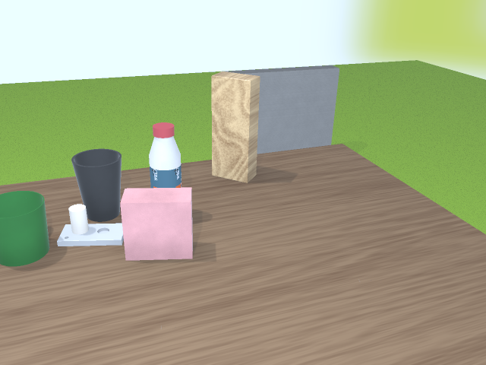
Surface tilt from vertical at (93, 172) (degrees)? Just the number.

7

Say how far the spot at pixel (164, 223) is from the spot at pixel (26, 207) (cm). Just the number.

20.0

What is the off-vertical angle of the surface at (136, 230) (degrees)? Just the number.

0

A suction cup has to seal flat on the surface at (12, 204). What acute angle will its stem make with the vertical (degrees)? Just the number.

87

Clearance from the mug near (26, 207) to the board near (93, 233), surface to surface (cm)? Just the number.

1.0

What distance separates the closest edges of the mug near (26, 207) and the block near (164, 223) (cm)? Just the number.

10.1

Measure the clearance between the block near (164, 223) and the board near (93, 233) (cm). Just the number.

1.0

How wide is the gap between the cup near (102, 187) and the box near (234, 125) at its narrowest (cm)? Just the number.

18.3

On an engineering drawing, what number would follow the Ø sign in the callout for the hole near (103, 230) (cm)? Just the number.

1.6

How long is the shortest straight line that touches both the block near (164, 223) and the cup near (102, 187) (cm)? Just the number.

6.5

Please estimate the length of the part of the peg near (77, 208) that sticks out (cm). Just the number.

3.6

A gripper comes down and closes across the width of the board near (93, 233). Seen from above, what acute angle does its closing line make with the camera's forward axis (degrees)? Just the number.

5

